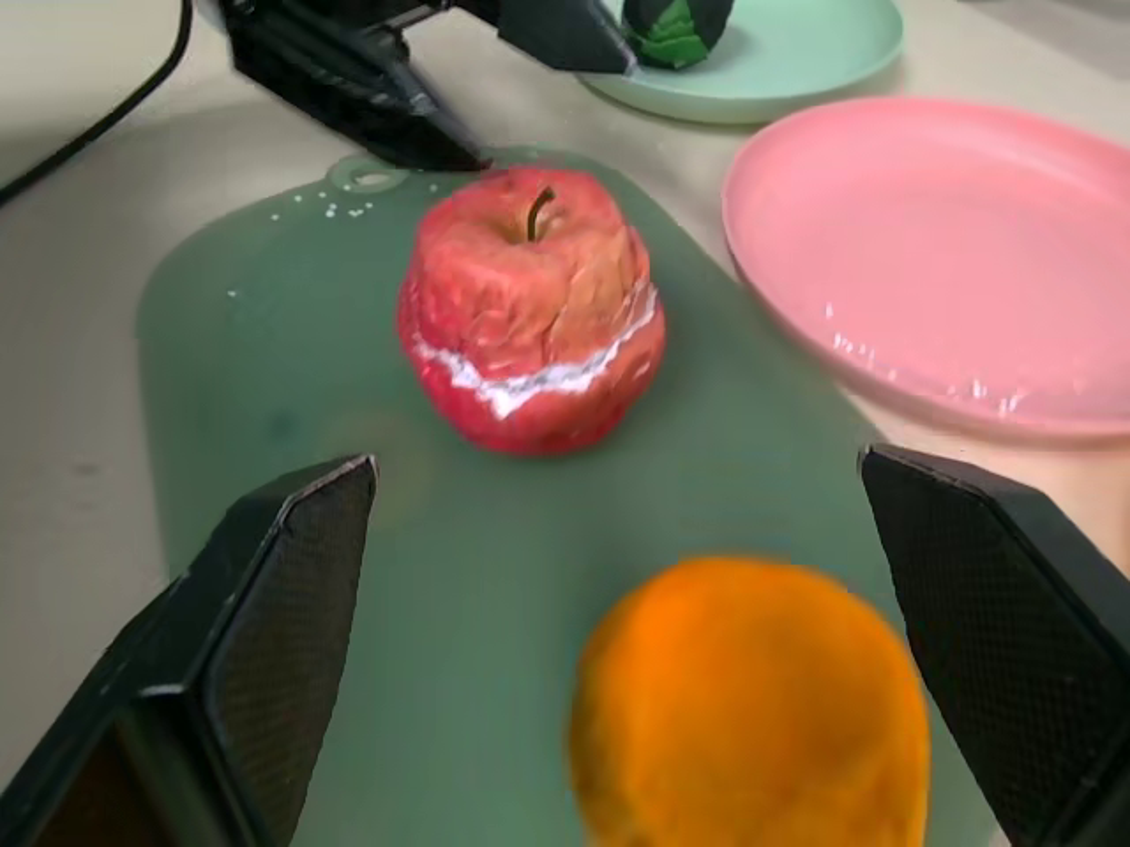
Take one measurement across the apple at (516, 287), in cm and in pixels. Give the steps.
Real size ≈ 7.9 cm
Endpoints: (458, 190), (604, 434)
Size in the image = √((604 - 458)² + (434 - 190)²) = 284 px
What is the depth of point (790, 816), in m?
0.11
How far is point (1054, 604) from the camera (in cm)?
6.3
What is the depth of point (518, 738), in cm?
16.5
